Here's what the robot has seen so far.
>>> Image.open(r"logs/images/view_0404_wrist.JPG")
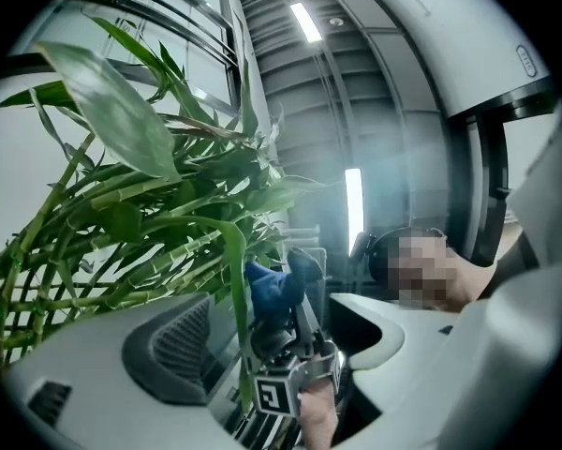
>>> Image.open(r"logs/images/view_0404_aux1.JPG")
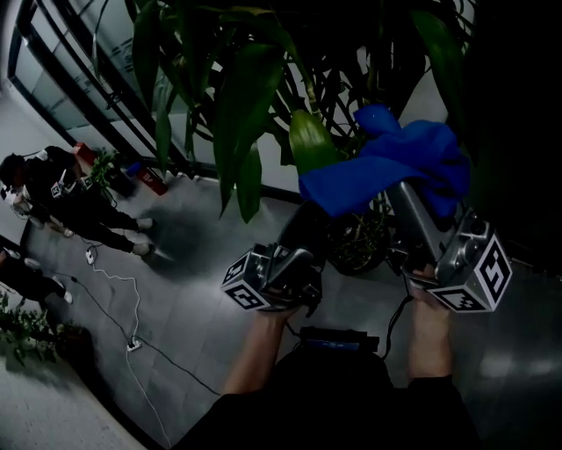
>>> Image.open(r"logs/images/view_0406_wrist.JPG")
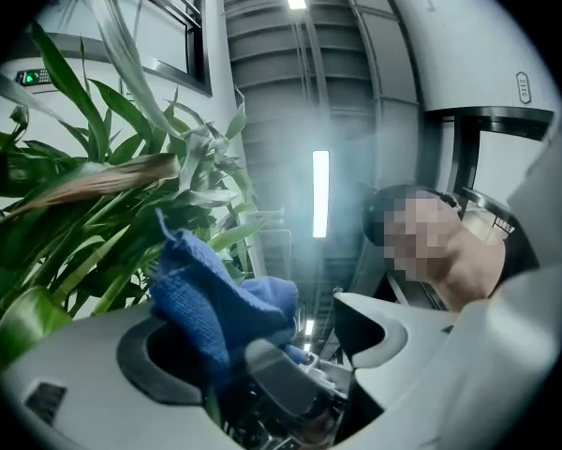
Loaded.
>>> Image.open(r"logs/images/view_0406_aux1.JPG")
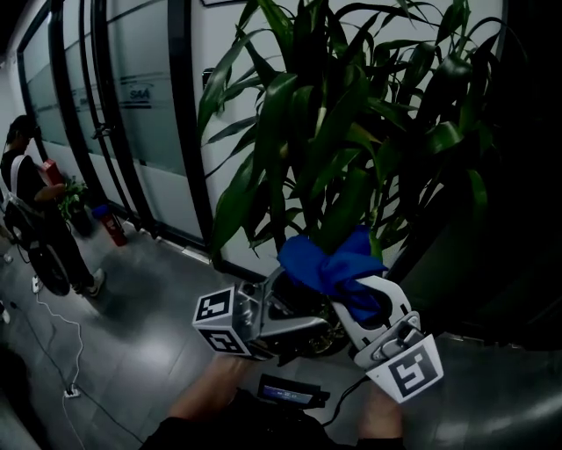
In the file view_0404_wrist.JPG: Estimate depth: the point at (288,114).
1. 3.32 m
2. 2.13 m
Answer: 2
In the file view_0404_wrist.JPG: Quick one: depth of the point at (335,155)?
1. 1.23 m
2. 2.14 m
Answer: 2
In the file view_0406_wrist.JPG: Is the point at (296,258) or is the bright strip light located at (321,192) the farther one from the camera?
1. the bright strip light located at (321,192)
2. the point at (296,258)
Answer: 2
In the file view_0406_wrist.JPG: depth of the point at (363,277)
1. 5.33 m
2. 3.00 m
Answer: 2
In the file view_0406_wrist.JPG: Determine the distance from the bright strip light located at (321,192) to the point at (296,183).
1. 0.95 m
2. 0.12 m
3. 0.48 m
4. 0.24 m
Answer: 3
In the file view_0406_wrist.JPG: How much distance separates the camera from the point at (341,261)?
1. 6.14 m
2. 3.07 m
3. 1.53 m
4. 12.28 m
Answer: 2
